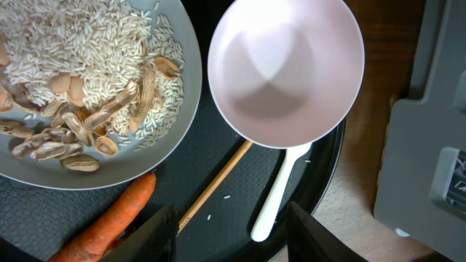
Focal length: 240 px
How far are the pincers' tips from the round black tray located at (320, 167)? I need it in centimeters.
18.7
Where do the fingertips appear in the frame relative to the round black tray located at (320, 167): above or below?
below
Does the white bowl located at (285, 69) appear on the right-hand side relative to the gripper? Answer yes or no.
yes
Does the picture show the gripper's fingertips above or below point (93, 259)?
above
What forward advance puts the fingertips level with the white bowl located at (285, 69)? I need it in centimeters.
15.3
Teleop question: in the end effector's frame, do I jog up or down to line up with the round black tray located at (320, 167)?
down
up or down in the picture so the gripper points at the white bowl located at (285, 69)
up
